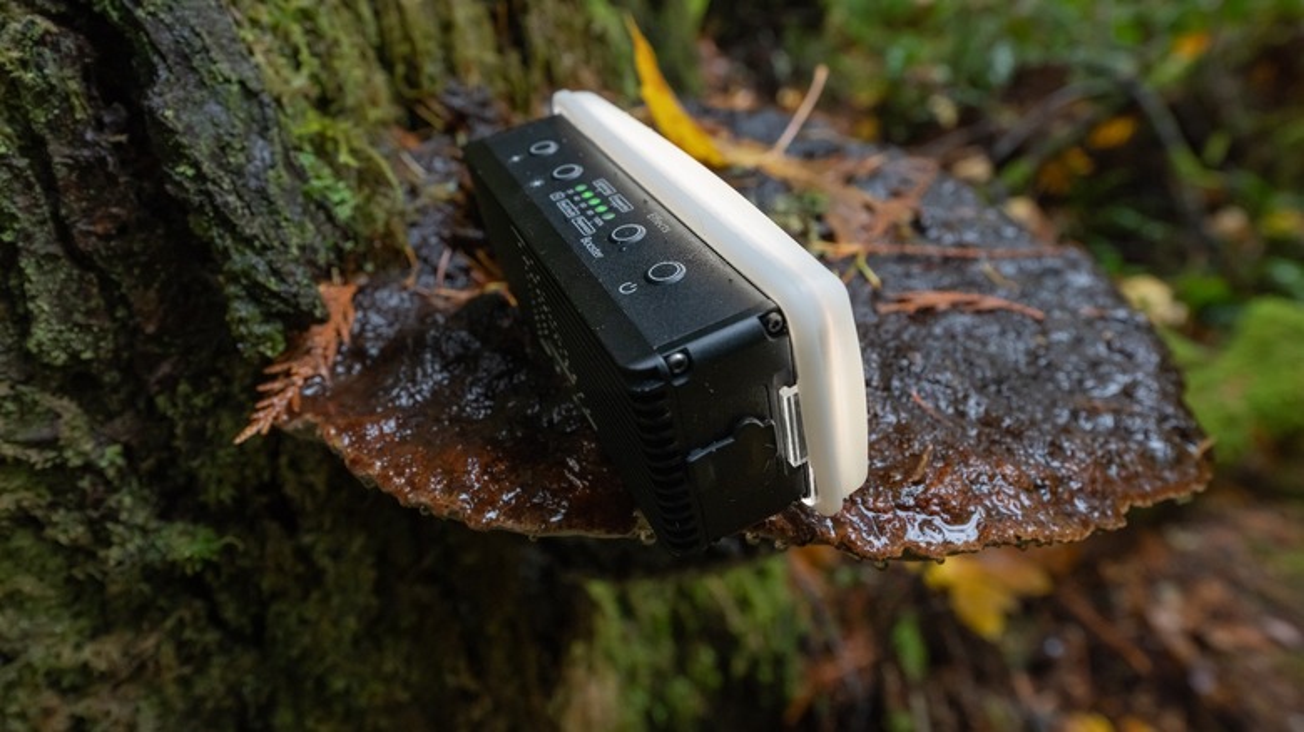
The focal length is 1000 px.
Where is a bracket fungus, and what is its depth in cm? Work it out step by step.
Pixel: (937, 381)
Edge pixels: (315, 381), (1177, 388)
Apparent size = √((1177 − 315)² + (388 − 381)²) = 862 px
True size ≈ 21.6 cm
Distance = focal length × true size ÷ apparent size = 1000 × 21.6 ÷ 862 = 25.1 cm
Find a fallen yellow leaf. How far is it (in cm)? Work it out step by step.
Pixel: (669, 104)
Edge pixels: (626, 15), (711, 166)
Apparent size = √((711 − 626)² + (166 − 15)²) = 173 px
True size ≈ 5.3 cm
Distance = focal length × true size ÷ apparent size = 1000 × 5.3 ÷ 173 = 30.6 cm
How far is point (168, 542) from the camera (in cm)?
27.6
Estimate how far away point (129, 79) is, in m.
0.242
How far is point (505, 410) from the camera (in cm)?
24.1
